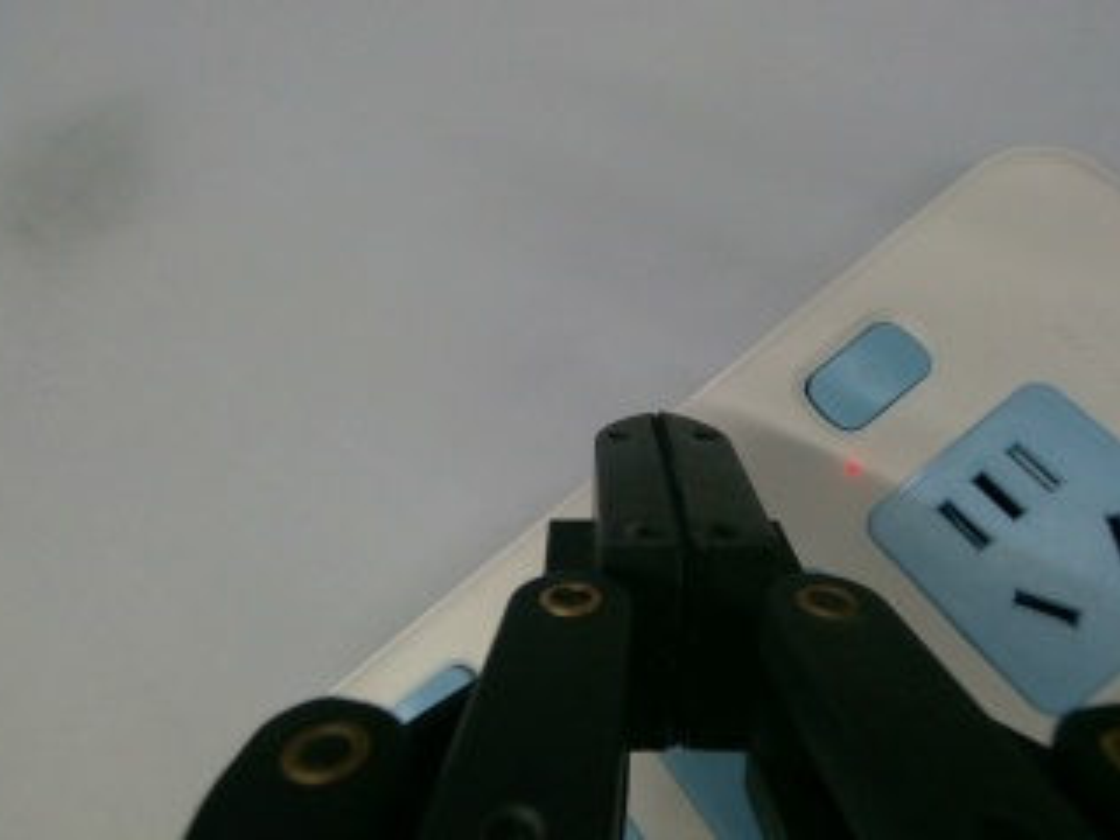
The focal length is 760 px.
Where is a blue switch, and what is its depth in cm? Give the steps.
Location: (869, 372)
Opposite edges: (821, 413), (913, 337)
Apparent span = √((913 - 821)² + (413 - 337)²) = 119 px
True span ≈ 1.8 cm
Distance = focal length · true span / apparent span = 760 · 1.8 / 119 = 11.5 cm
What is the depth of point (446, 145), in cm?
18.7
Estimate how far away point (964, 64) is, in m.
0.160
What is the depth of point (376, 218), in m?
0.185
